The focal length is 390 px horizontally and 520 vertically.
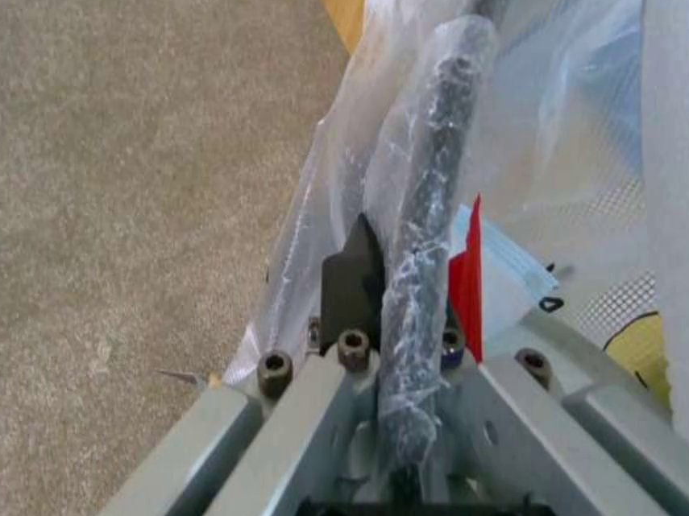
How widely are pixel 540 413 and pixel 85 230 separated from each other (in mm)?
432

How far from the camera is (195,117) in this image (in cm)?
47.7

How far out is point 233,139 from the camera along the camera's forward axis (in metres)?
0.484

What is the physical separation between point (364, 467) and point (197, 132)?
1.461 ft

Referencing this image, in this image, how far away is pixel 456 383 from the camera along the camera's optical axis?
0.314 ft

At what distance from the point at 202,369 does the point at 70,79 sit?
303 mm

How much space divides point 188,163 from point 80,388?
210 mm

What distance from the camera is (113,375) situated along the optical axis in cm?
35.0

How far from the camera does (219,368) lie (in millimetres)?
383

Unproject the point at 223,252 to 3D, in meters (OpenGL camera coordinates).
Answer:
(-0.133, 0.005, -0.428)

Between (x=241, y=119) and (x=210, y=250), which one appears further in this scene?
(x=241, y=119)

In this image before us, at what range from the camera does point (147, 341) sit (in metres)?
0.369

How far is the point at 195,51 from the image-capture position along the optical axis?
51.5cm

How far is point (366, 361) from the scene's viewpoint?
99mm

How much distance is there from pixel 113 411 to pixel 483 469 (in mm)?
350

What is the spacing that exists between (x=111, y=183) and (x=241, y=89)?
7.41 inches

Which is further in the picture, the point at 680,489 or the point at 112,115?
the point at 112,115

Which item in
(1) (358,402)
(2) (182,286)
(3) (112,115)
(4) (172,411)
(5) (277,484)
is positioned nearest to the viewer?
(5) (277,484)

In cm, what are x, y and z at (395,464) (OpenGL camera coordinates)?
(1.2, -3.6, -9.1)

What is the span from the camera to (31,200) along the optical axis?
1.244 ft

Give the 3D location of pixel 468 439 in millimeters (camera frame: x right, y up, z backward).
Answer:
(29, -32, -93)

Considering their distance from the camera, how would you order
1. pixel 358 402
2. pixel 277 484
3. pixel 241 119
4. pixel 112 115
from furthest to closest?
pixel 241 119
pixel 112 115
pixel 358 402
pixel 277 484
